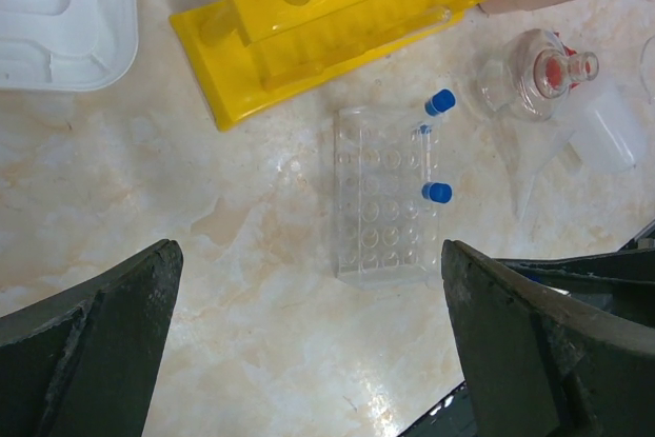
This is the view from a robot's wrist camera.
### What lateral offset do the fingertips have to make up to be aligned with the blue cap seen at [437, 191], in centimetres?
right by 8.1cm

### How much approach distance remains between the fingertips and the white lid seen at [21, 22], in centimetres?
about 14.4cm

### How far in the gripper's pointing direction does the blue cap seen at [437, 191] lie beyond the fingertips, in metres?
about 0.105m

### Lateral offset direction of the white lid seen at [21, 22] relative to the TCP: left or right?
left

